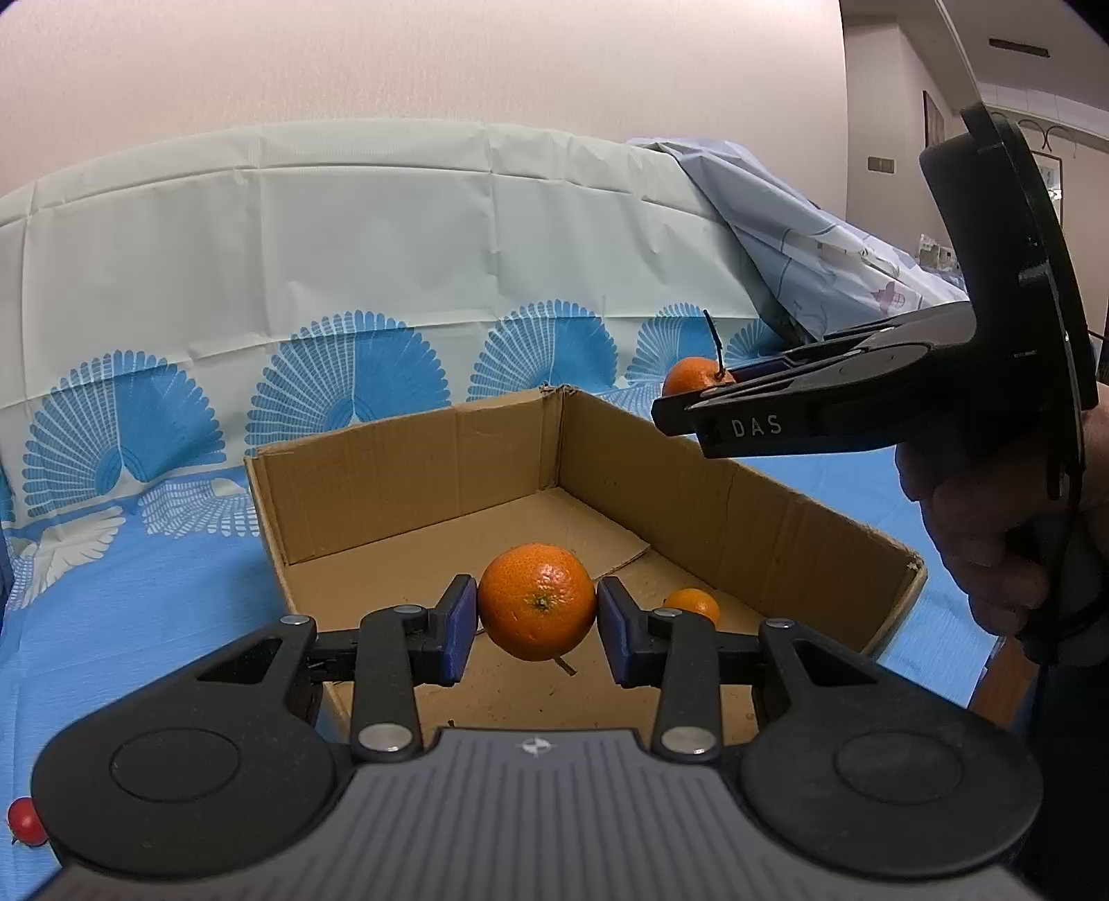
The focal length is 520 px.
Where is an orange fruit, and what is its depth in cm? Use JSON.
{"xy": [537, 599], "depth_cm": 14.3}
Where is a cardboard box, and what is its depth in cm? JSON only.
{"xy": [371, 514], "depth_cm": 40.4}
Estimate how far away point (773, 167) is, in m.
1.245
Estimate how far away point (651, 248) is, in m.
0.840
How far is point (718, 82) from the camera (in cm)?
101.8
